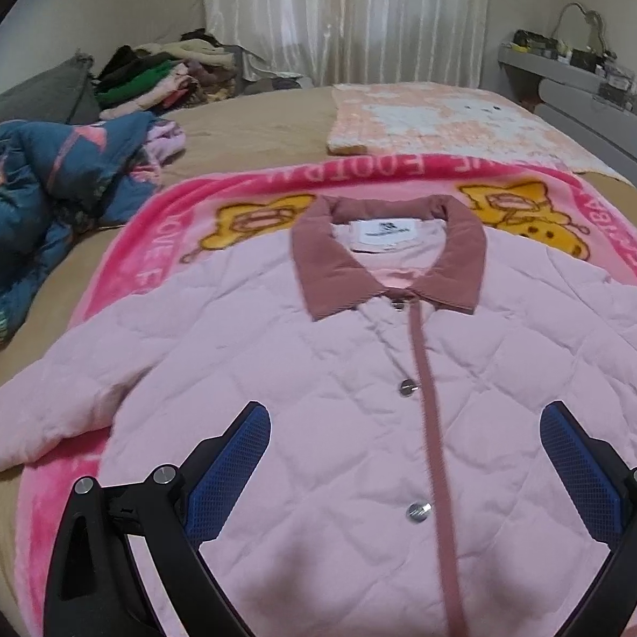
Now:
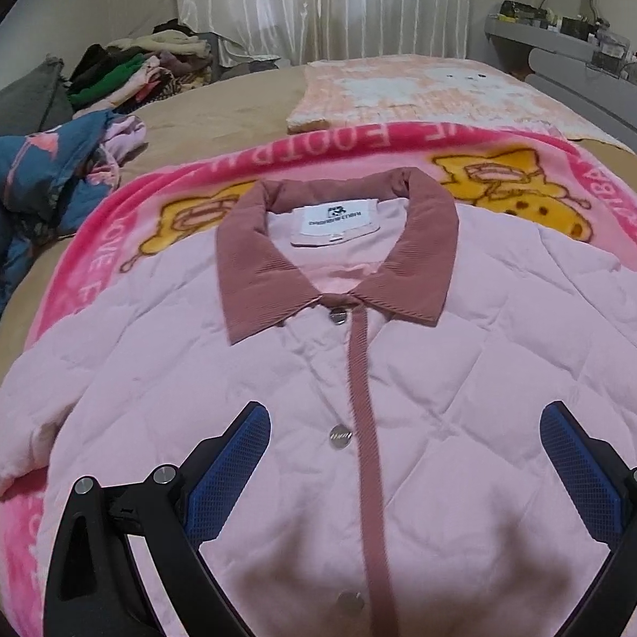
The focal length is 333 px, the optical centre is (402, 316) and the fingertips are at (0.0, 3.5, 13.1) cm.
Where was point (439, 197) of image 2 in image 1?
[471, 221]
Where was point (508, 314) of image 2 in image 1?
[524, 309]
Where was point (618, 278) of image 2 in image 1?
[609, 288]
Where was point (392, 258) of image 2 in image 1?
[439, 265]
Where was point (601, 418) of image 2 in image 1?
[594, 385]
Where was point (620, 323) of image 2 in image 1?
[609, 319]
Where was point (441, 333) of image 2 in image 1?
[477, 319]
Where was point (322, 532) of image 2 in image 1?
[396, 456]
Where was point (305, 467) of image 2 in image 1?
[381, 409]
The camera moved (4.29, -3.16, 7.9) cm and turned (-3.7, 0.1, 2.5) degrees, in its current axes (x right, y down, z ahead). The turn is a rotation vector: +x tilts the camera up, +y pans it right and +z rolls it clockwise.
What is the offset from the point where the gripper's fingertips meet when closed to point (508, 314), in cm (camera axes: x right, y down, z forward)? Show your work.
Same point in image 1: (524, 309)
Lens distortion: small
Without the rotation = (524, 309) rotated by (3.7, -0.1, -2.5) degrees = (523, 282)
Shift in y = 282 - 314 = -32 px
Pixels from centre = 282 - 316 = -34 px
Depth = (focal length · move down - pixels from centre · move ahead) / shift = (333 · (-3.16) - (-34) · 7.9) / (-32) = (-1052.28 - (-268.6)) / (-32) = -783.68 / (-32) = 24.5 cm
Right of the camera ≈ 8.0 cm
Down from the camera ≈ -0.1 cm
Offset = (right, down, depth) - fingertips = (8.0, -0.1, 24.5) - (0.0, 3.5, 13.1) = (8.0, -3.6, 11.4) cm
Between the fingers? no
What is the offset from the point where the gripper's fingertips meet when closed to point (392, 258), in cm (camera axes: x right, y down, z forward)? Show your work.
Same point in image 1: (439, 265)
Lens distortion: small
Without the rotation = (439, 265) rotated by (3.7, -0.1, -2.5) degrees = (436, 241)
Shift in x = 436 - 392 = 44 px
Pixels from centre = 436 - 402 = 34 px
Depth = (focal length · move right - pixels from centre · move ahead) / shift = (333 · 4.29 - 34 · 7.9) / 44 = (1428.57 - 268.6) / 44 = 1159.97 / 44 = 26.4 cm
Right of the camera = (x - centre x) · depth / focal length = (392 - 402) · 26.4 / 333 = -0.8 cm
Down from the camera = (y - centre y) · depth / focal length = (258 - 316) · 26.4 / 333 = -4.6 cm
Offset = (right, down, depth) - fingertips = (-0.8, -4.6, 26.4) - (0.0, 3.5, 13.1) = (-0.8, -8.1, 13.3) cm
Between the fingers? no
